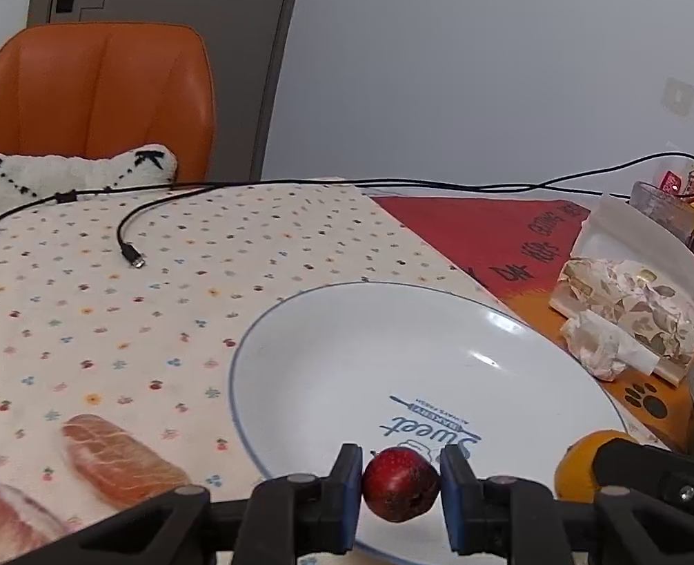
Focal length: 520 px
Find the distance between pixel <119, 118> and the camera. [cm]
77.1 cm
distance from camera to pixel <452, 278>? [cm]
43.3 cm
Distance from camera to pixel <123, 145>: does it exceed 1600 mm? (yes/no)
no
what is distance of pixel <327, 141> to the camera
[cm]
149.1 cm
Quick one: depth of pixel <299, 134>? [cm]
161.6 cm
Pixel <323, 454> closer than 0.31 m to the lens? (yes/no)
yes
